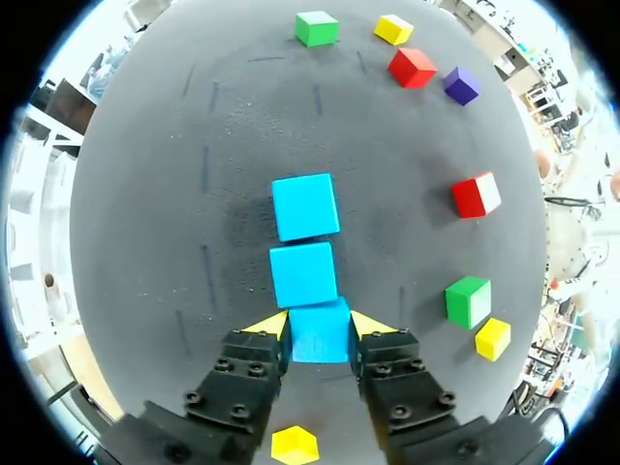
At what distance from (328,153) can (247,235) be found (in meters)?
0.076

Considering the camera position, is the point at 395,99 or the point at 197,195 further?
the point at 395,99

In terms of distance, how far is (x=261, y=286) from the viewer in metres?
0.122

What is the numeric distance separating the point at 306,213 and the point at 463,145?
0.565ft

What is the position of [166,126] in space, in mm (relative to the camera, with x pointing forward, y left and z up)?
(114, 127, 92)

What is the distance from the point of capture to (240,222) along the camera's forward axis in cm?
12.2

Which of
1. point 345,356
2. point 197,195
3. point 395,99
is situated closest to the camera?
point 345,356

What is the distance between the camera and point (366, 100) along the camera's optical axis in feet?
0.442

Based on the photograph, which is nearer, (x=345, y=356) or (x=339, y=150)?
(x=345, y=356)

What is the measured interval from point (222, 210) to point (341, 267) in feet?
0.280

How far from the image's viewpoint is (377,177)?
133 mm

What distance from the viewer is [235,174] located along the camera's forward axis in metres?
0.122

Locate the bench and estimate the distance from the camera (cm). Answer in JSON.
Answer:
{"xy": [145, 242], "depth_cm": 11.1}

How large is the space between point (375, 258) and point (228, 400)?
11.6 centimetres

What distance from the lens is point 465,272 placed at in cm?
14.2

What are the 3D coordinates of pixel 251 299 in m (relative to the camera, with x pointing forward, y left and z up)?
(0.121, 0.043, -0.040)

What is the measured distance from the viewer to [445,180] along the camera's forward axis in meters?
0.141

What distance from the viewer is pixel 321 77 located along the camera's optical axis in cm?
13.1

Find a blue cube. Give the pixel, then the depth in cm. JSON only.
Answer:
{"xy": [319, 331], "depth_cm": 9.1}
